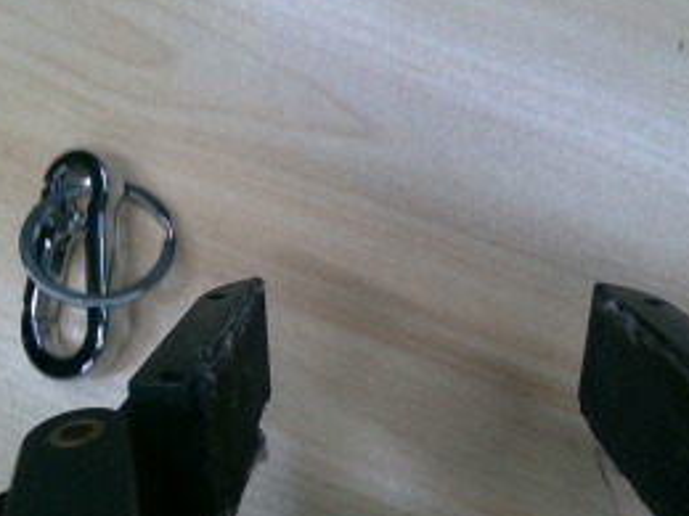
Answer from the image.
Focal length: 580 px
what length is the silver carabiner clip 41 mm
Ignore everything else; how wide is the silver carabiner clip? 26 mm
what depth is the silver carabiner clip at 122 mm
